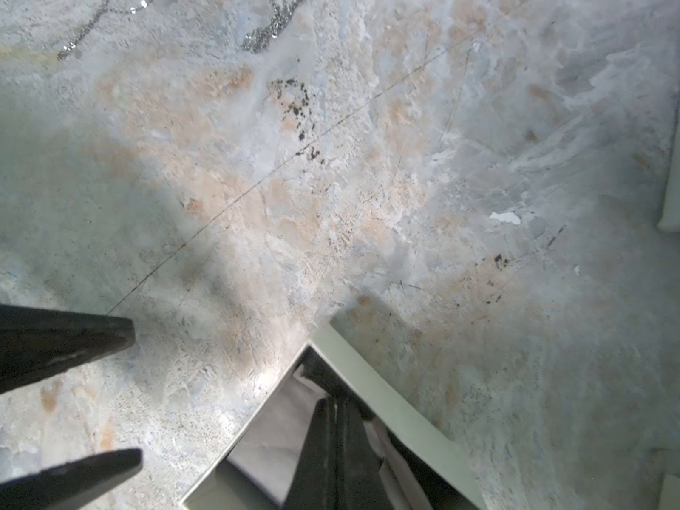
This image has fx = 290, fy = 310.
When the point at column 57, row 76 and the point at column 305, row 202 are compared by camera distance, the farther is the point at column 57, row 76.
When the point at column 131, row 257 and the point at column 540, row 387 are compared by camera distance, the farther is the point at column 131, row 257.
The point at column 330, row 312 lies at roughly 12.6 cm from the camera.
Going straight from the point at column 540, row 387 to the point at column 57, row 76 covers 27.4 cm.
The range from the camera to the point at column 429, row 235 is 12.3 cm.
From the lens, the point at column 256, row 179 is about 13.4 cm away.
